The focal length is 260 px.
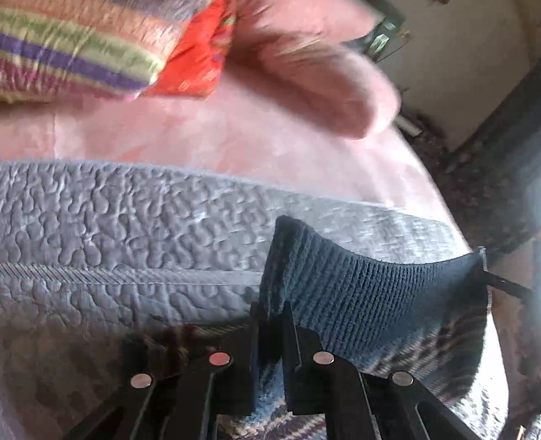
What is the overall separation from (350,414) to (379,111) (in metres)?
0.676

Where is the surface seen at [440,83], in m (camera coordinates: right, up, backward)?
(1.420, 1.194, -1.578)

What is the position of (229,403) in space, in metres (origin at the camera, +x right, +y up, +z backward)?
(-0.011, -0.051, -0.058)

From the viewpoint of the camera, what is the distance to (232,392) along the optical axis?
61 millimetres

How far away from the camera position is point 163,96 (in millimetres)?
404

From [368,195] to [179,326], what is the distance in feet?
1.505

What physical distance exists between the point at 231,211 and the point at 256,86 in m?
0.432

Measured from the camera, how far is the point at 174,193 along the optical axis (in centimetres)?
29.9

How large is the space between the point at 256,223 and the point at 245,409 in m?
0.283

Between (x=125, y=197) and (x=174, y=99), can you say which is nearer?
(x=125, y=197)

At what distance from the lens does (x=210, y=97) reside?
0.475 metres

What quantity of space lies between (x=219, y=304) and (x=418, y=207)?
64.2 centimetres

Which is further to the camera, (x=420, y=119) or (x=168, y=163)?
(x=420, y=119)

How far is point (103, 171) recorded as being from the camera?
0.877 feet

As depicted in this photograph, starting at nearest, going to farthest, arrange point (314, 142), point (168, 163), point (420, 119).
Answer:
point (168, 163) < point (314, 142) < point (420, 119)

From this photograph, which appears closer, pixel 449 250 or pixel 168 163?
pixel 168 163

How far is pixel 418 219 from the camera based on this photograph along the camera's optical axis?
0.599m

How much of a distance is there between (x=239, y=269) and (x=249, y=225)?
6.8 cm

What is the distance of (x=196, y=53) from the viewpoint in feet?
1.337

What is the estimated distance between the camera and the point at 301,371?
0.066 m

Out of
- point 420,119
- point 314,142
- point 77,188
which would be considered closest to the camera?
point 77,188

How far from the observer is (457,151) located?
2.021 m

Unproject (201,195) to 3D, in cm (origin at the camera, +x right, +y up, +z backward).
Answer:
(-8.7, 3.2, -31.8)
